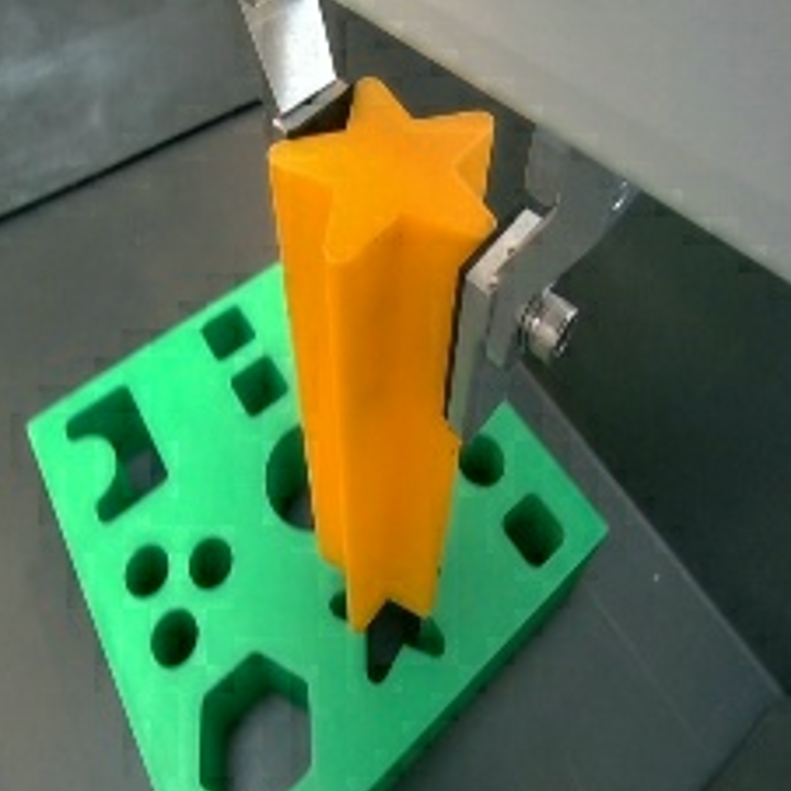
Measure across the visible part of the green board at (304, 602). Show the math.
True size ≈ 23.7 cm
Edges: (88, 386), (432, 730)
Apparent size = √((432 − 88)² + (730 − 386)²) = 486 px
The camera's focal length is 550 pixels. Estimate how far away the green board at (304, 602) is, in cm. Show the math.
Distance = focal length × true size / apparent size = 550 × 23.7 / 486 = 26.8 cm
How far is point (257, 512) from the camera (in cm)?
28.3
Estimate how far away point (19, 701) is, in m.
0.287
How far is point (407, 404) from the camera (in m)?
0.149
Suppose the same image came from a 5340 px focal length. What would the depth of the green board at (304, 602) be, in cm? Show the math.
Distance = focal length × true size / apparent size = 5340 × 23.7 / 486 = 260.4 cm
